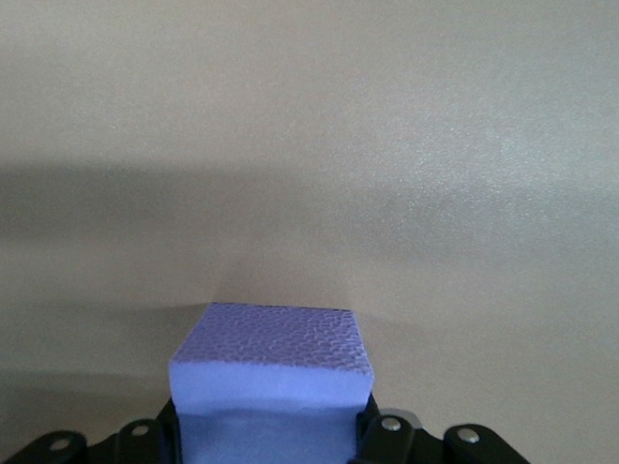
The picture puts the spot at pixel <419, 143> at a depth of 17.2 cm.
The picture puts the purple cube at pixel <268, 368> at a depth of 11.6 cm.
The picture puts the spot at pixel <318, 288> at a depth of 17.7 cm.
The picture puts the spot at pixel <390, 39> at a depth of 16.7 cm.
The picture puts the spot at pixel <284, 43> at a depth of 16.6 cm.
